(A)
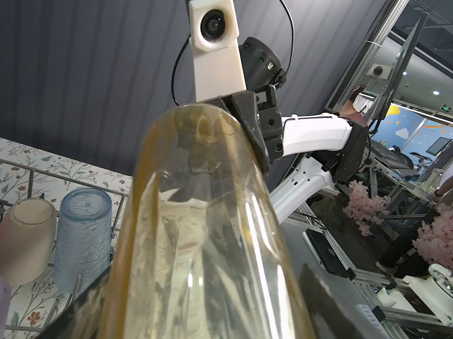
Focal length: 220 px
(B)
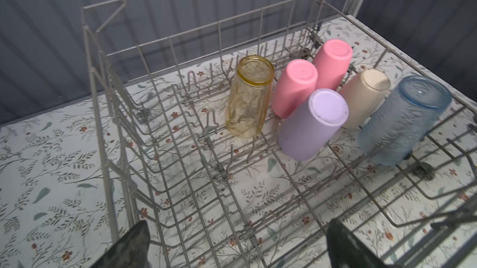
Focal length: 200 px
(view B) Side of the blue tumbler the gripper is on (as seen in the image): left
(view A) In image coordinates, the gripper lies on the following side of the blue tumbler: right.
